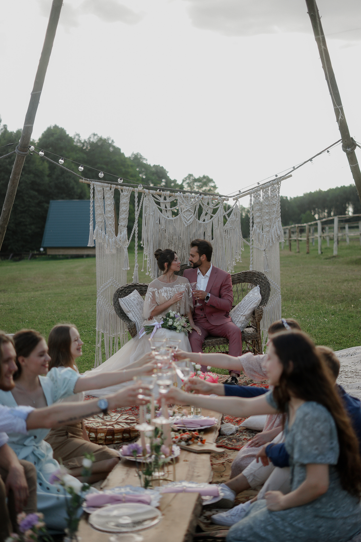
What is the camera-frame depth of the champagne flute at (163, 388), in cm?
302.9
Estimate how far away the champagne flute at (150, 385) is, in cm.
292.9
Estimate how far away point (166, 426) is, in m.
3.50
